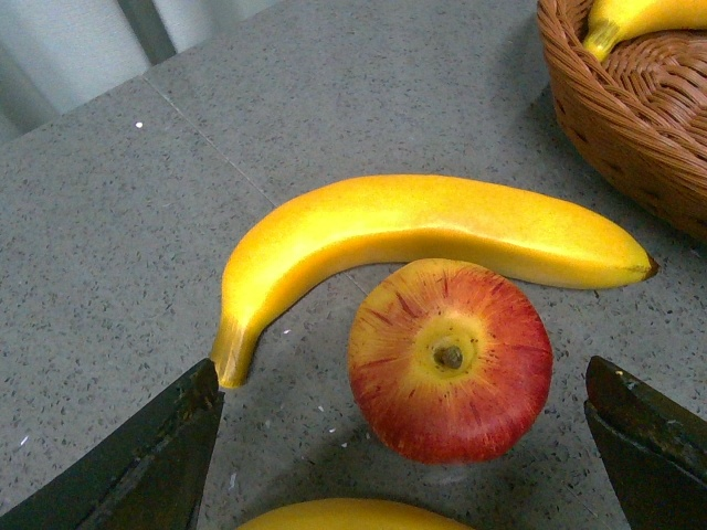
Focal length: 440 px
Please report the distance between the fingertips and the banana near (431,225). (in inches) No need to be exact. Digits only.

4

Going 1.9in along the direction the fingers point: short of the apple near (451,360) still? Write 1 for yes and 0 for no.

0

Does the extended centerline of the gripper come within 2in of the apple near (451,360)? Write 1 for yes and 0 for no.

1

